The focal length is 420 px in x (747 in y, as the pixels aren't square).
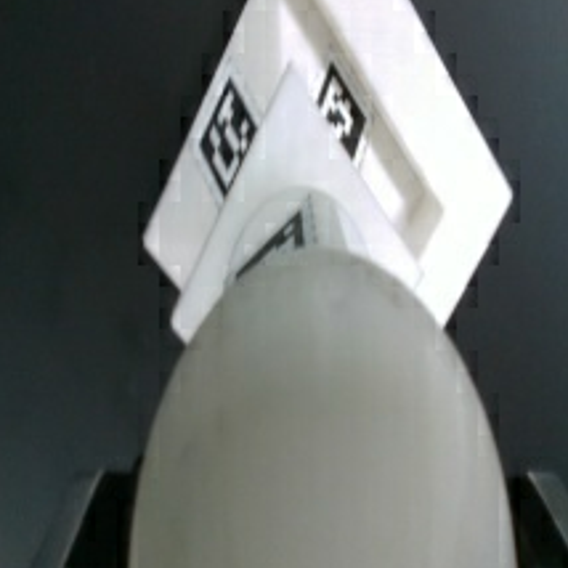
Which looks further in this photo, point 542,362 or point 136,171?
point 542,362

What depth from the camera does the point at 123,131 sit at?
178 mm

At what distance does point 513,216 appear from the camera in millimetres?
198

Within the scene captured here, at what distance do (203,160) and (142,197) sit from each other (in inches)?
1.32

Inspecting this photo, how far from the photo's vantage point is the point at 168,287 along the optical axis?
192mm

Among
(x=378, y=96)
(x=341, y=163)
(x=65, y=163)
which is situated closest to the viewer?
(x=341, y=163)

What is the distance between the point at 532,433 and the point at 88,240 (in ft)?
0.744

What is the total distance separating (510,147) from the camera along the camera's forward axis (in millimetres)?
192

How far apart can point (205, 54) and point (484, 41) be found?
0.120 m

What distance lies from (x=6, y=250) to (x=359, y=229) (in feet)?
0.499

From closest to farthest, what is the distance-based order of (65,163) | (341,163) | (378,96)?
(341,163) < (378,96) < (65,163)

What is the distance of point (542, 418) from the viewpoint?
22.0 cm

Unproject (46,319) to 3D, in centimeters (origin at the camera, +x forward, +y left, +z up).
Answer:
(19.0, 10.6, -0.9)

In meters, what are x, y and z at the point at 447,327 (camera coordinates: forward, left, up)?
(0.206, -0.081, -0.012)

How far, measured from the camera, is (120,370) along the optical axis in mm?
197

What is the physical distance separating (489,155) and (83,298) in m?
0.174

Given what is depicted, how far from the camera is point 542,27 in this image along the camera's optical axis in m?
0.183

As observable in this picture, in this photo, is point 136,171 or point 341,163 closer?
point 341,163

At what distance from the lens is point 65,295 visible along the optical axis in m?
0.189

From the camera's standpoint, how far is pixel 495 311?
0.678 feet

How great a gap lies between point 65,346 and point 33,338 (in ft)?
0.045

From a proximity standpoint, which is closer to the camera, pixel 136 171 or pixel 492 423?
pixel 136 171

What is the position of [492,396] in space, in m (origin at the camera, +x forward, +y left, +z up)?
(0.215, -0.107, -0.033)
